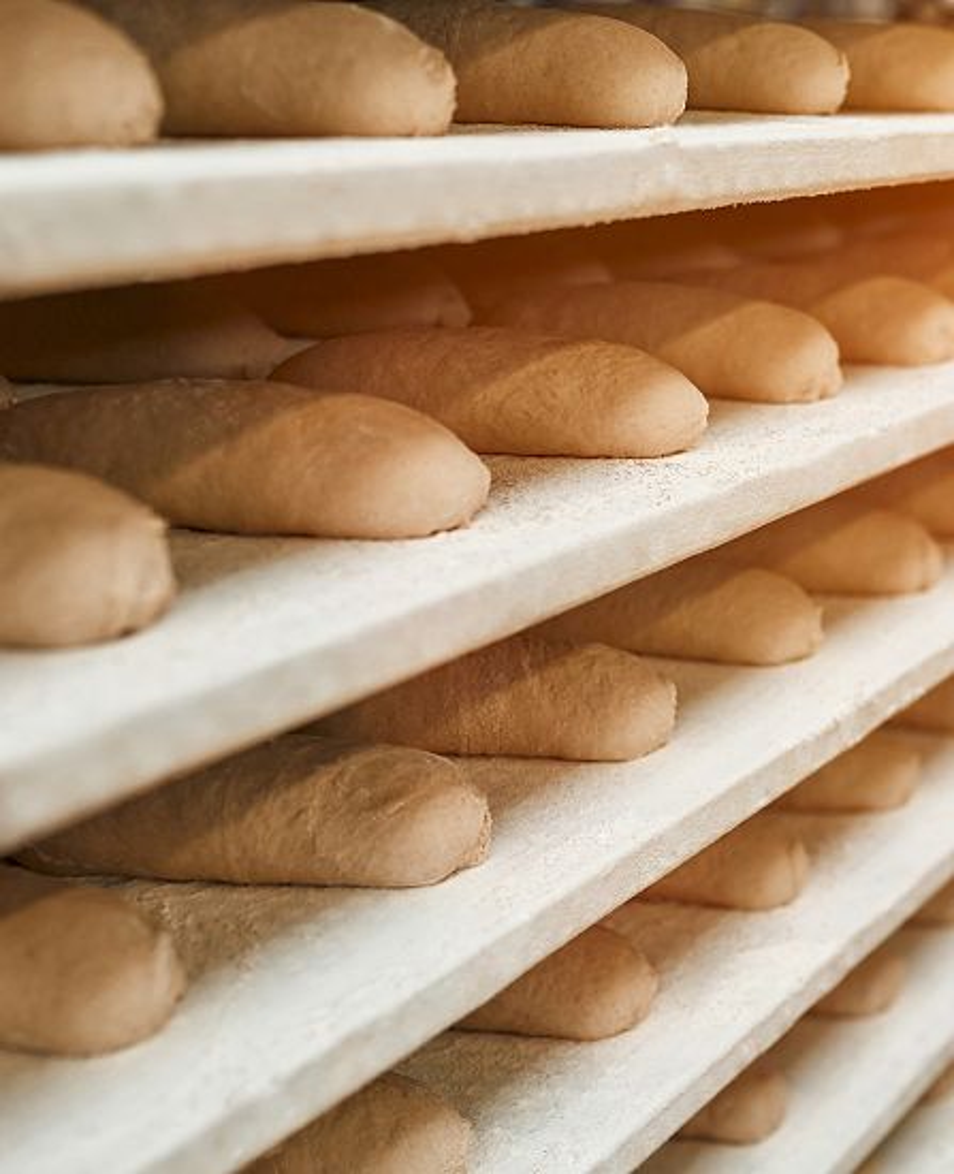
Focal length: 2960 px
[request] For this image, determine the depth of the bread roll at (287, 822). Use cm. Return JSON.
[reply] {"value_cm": 143.8}
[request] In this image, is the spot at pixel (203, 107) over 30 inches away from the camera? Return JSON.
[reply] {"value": true}
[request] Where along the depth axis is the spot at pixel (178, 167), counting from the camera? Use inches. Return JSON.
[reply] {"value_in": 45.9}
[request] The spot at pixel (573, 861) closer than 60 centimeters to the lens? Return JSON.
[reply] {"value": false}
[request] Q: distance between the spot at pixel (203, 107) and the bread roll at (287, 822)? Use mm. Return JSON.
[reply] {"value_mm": 344}
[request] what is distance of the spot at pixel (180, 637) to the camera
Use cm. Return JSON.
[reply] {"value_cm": 124.8}
